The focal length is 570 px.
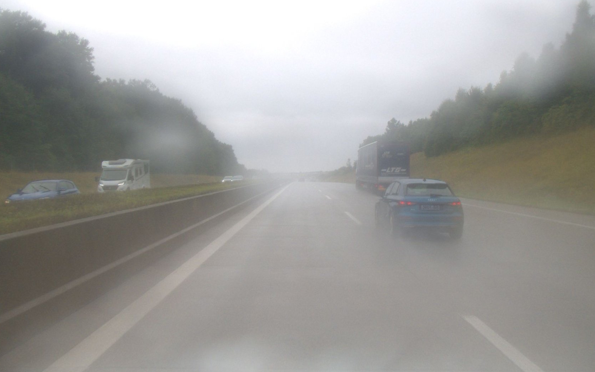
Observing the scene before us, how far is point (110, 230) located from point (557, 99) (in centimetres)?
6068

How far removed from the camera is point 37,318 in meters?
5.46

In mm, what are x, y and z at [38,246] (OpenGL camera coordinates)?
(-2516, -561, -5678)

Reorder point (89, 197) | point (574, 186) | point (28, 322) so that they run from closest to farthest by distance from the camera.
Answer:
point (28, 322) → point (89, 197) → point (574, 186)

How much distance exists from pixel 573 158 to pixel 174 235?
3951 centimetres

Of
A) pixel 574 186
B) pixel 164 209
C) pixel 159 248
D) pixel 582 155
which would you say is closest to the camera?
pixel 159 248

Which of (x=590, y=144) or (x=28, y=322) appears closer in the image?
(x=28, y=322)

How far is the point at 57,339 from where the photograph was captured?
529 cm

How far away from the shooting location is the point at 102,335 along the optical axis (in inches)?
216

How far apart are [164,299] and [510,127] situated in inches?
2758

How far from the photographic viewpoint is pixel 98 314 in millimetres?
6354

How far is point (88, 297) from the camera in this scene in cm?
659

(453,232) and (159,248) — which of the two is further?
(453,232)

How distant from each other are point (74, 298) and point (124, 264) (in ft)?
5.51

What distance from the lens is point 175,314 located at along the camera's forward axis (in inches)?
252

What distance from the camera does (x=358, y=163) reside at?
43.4 m

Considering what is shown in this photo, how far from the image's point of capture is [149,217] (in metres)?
9.98

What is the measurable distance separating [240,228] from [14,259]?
423 inches

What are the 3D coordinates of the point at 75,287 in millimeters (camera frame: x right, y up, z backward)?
(-2457, -1068, -6467)

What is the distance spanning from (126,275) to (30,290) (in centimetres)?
270

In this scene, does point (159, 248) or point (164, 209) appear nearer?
point (159, 248)

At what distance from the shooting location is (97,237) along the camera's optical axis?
24.2 ft

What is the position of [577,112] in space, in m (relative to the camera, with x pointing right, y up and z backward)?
(27.31, 6.83, -55.23)
